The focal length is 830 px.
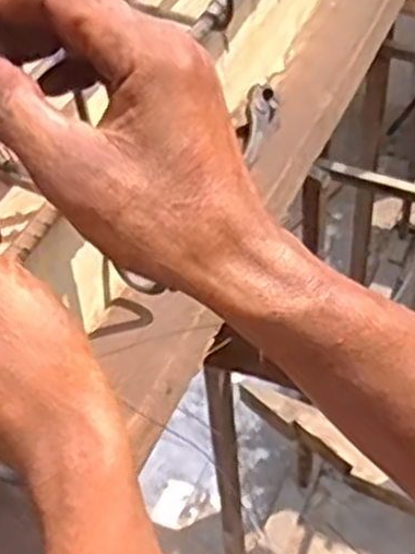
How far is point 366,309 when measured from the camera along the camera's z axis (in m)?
0.334

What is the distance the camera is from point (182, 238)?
304 millimetres

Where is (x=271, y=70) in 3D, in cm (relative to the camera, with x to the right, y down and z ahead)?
(6.1, -19.1, 77.9)

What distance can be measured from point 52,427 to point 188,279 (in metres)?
0.072

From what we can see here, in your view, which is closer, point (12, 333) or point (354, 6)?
point (12, 333)

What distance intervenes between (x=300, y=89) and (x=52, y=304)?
0.505 metres

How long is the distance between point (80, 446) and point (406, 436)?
145mm

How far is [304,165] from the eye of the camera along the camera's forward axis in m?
0.723

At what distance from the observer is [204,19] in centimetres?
58.6

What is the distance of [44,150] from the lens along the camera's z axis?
0.289 m

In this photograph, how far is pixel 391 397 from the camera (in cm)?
34.4

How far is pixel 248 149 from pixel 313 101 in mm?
93

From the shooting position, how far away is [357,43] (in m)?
0.805

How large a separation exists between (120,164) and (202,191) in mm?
31

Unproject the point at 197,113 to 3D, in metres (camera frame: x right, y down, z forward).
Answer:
(-0.003, -0.058, 0.300)

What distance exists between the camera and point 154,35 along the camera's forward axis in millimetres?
293

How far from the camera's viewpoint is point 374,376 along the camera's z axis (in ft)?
1.112

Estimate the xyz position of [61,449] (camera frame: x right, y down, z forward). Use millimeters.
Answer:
(-51, 61, 295)

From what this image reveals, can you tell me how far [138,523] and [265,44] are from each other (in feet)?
1.789

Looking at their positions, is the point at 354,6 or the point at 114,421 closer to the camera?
the point at 114,421
